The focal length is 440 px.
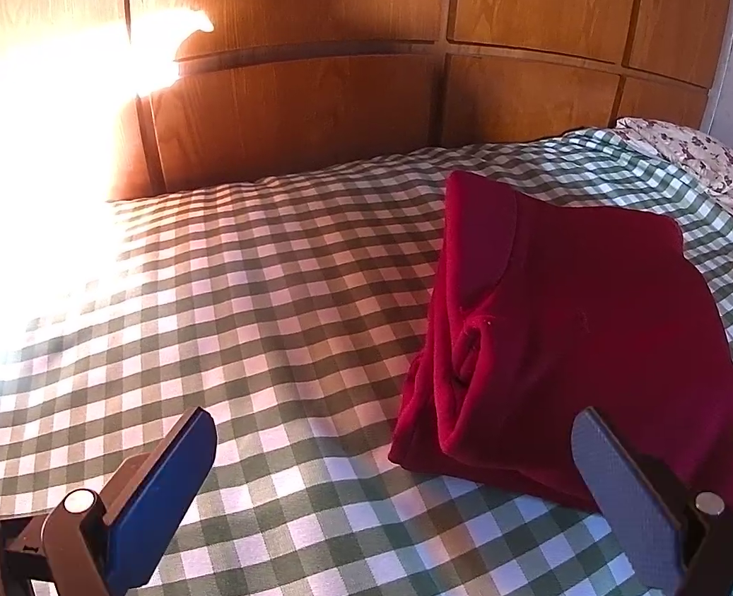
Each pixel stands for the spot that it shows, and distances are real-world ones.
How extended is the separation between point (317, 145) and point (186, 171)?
0.173 metres

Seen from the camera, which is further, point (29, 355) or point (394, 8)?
point (394, 8)

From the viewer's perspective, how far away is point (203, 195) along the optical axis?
44.7cm

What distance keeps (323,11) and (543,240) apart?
37.6cm

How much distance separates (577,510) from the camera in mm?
187

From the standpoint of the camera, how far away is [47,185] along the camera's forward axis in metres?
0.429

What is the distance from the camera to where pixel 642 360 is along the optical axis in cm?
18.8

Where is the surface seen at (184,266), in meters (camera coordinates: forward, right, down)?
(0.329, -0.148, -0.025)

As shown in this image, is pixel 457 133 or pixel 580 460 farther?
pixel 457 133

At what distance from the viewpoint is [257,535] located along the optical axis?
179 millimetres

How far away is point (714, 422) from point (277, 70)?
20.82 inches

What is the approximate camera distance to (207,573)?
16.3cm

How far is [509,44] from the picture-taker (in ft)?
1.711

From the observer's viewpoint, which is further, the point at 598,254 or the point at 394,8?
the point at 394,8

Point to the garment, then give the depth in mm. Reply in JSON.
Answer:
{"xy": [575, 341], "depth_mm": 198}

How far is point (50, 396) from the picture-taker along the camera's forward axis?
235mm

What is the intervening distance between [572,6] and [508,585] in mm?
719

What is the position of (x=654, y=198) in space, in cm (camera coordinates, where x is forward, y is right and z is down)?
(48.3, 39.1, -13.5)
